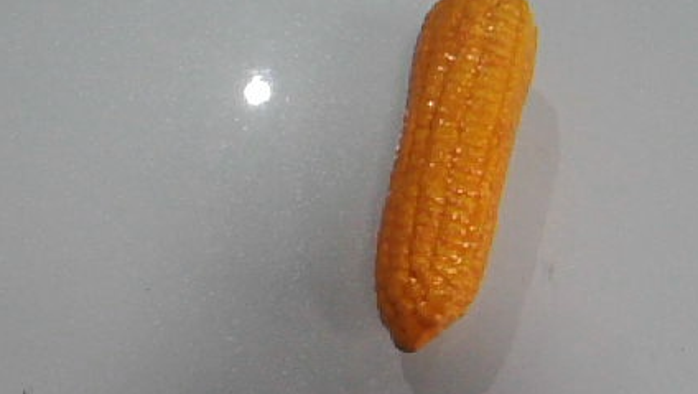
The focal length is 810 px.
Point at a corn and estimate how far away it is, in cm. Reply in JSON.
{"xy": [474, 50], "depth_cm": 28.1}
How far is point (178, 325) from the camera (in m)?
0.305
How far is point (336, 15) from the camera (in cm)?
34.4
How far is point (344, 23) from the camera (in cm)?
34.2
